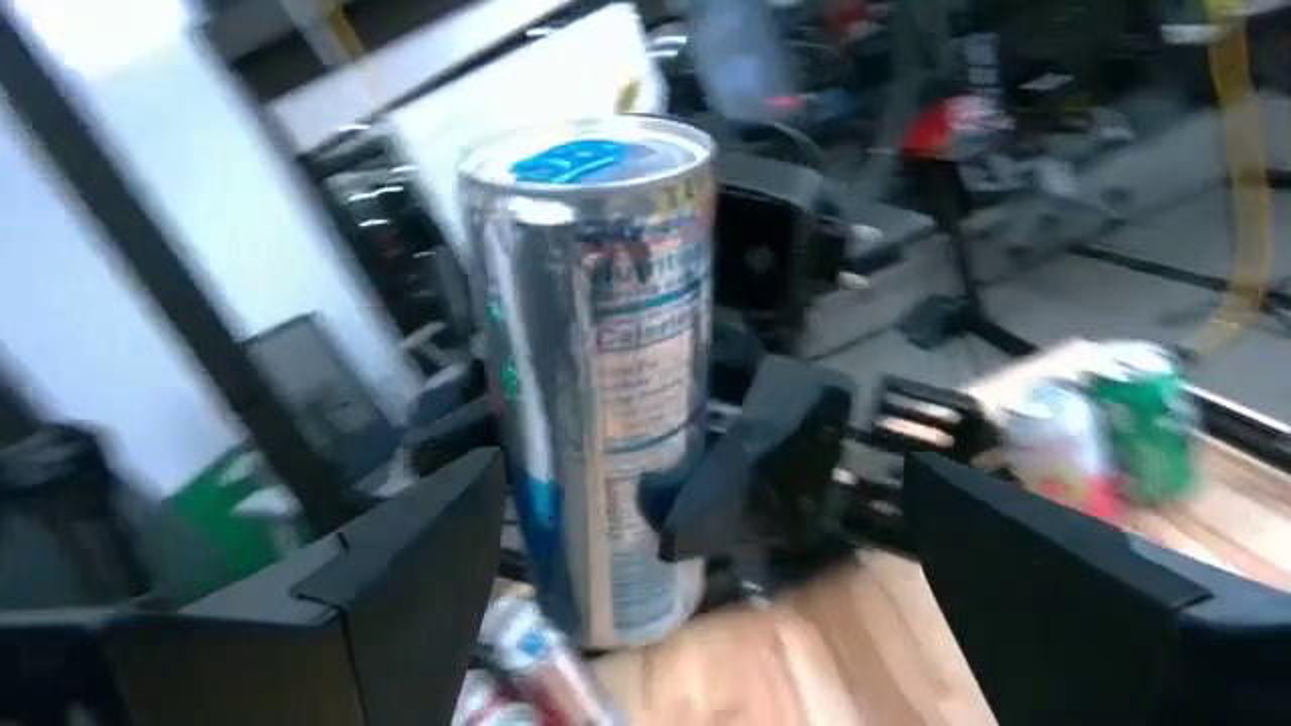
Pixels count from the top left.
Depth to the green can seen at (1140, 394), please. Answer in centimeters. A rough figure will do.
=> It's 48 centimeters away.
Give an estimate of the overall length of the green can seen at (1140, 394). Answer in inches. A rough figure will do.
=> Somewhere around 5 inches.
